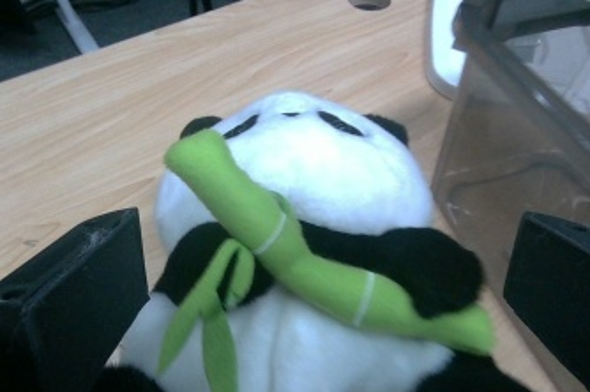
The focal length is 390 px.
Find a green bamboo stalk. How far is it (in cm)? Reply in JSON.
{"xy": [304, 265], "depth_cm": 12.7}
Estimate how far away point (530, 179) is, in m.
0.181
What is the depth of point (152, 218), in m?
0.272
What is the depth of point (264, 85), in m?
0.356
